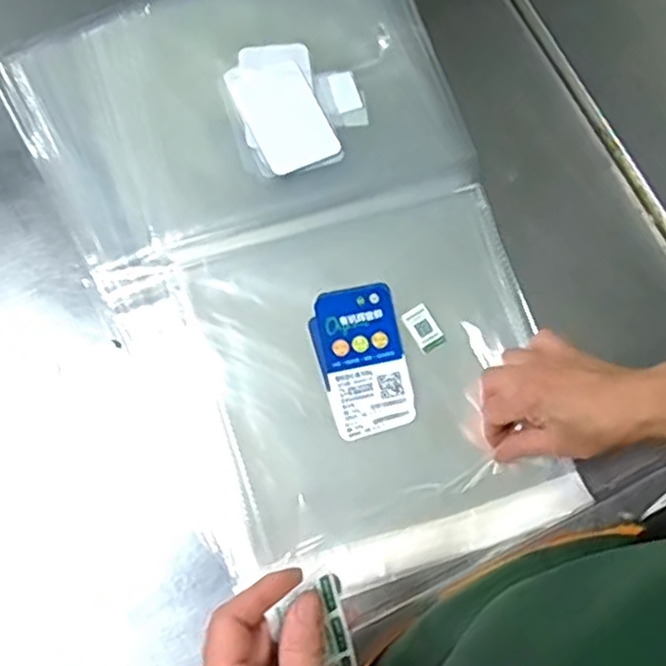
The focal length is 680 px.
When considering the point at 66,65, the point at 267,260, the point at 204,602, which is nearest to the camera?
the point at 204,602

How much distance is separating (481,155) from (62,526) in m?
0.436

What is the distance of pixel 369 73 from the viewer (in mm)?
580

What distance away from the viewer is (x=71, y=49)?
59.6 cm

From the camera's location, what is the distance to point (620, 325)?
53.0cm

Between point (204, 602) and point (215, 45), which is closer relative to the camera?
point (204, 602)

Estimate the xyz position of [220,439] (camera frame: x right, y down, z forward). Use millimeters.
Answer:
(-83, 79, 502)

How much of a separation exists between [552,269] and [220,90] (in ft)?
1.031

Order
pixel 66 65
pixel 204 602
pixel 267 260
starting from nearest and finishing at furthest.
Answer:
pixel 204 602 → pixel 267 260 → pixel 66 65

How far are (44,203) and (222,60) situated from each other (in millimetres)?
194

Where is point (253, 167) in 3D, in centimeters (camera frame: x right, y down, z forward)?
(-6.5, -13.5, 55.0)

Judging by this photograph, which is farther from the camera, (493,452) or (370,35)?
(370,35)

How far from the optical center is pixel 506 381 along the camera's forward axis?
48.4 centimetres

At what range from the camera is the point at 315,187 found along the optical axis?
55.0 centimetres

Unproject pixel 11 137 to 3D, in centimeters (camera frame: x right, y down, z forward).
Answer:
(-27.1, -16.4, 56.9)

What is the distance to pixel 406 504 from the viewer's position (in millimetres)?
499

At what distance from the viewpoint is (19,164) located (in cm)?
56.3

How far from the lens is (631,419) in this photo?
1.348 feet

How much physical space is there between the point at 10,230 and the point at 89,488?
0.222 m

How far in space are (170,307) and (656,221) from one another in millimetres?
409

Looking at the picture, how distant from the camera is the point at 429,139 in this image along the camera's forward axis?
558 millimetres

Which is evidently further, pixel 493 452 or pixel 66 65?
pixel 66 65

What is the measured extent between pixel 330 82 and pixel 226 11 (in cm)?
12.5
